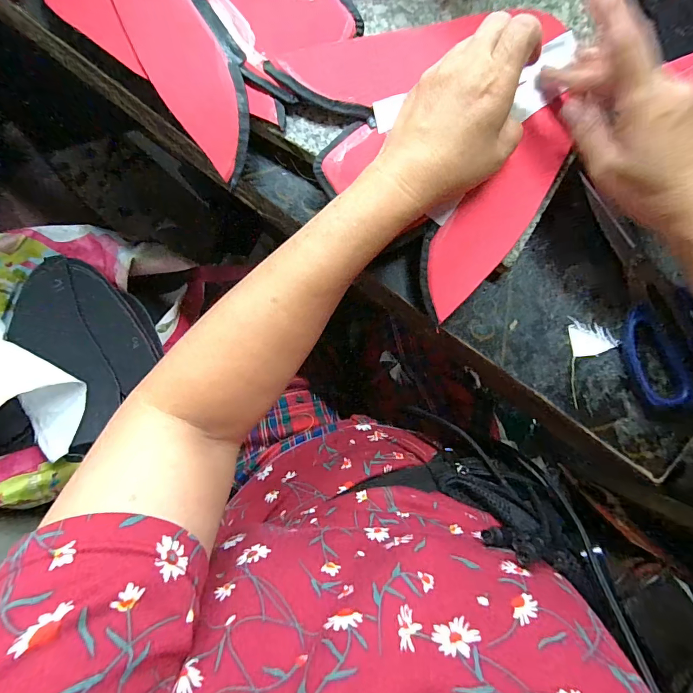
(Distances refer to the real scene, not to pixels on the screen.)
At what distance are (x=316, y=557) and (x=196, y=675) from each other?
0.090 metres

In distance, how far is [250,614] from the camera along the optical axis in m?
0.198

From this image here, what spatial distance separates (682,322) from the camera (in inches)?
11.93

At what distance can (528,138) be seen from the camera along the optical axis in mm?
288

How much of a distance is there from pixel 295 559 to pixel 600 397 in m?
0.253

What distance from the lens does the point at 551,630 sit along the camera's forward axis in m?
0.208

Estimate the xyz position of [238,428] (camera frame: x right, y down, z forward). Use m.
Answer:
(-0.074, 0.054, 0.260)

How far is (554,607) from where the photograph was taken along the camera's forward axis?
0.727 feet

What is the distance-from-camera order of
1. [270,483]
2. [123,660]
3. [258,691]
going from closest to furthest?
1. [123,660]
2. [258,691]
3. [270,483]

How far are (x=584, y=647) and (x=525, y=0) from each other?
433 millimetres

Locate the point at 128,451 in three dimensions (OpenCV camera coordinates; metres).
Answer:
(-0.120, 0.056, 0.206)

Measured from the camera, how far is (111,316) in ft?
1.498

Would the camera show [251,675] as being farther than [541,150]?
No

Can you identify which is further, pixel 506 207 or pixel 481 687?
pixel 506 207

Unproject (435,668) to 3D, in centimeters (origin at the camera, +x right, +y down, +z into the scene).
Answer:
(4.1, 15.3, 19.5)

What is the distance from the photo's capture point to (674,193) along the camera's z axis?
233mm

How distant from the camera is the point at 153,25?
27.4 cm

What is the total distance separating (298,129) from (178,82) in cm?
9.7

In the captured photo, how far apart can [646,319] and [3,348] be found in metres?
0.662

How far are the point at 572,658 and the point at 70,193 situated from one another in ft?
2.404

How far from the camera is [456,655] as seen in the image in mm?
202

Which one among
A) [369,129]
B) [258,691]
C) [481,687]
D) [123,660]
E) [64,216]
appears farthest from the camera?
[64,216]
